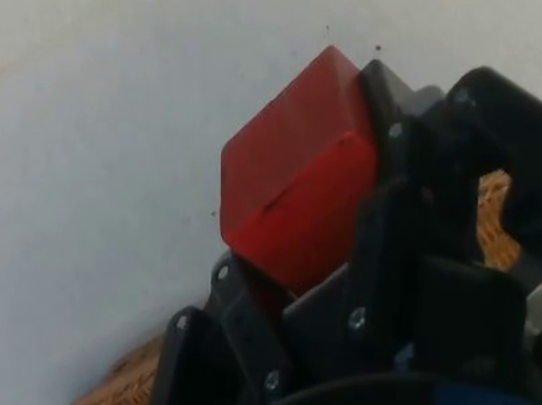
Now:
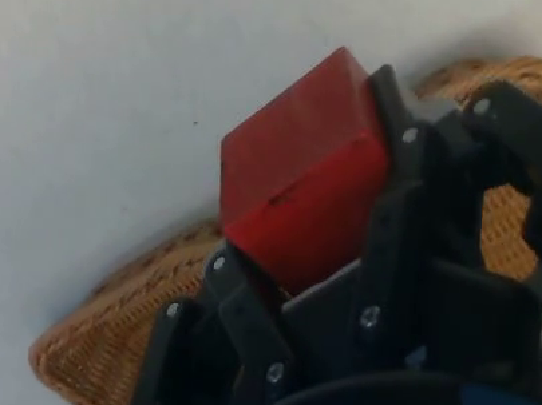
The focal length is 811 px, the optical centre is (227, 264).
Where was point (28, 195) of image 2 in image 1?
[55, 277]
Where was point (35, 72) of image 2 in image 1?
[65, 167]
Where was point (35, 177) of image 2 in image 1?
[61, 260]
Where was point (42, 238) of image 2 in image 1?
[66, 317]
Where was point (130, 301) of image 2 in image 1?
[147, 381]
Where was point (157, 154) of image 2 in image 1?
[176, 241]
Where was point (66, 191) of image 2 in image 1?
[90, 274]
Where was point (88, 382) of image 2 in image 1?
out of view
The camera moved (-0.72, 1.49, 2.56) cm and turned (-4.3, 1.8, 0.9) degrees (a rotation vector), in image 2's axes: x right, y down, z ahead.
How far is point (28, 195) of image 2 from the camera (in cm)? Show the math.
Same point in image 1: (55, 277)
Lens distortion: small
Without the rotation = (55, 277) rotated by (4.3, -1.8, -0.9) degrees = (28, 219)
Shift in y = 219 - 195 = 24 px
Pixels from centre = 219 - 264 = -45 px
Depth = (focal length * move down - pixels from centre * move ahead) / shift = (811 * 1.49 - (-45) * 2.56) / 24 = (1208.39 - (-115.2)) / 24 = 1323.59 / 24 = 55.1 cm
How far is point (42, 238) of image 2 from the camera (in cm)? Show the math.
Same point in image 1: (66, 317)
Lens distortion: small
Without the rotation = (66, 317) rotated by (4.3, -1.8, -0.9) degrees = (40, 259)
Shift in y = 259 - 238 = 21 px
Pixels from centre = 259 - 264 = -5 px
Depth = (focal length * move down - pixels from centre * move ahead) / shift = (811 * 1.49 - (-5) * 2.56) / 21 = (1208.39 - (-12.8)) / 21 = 1221.19 / 21 = 58.2 cm
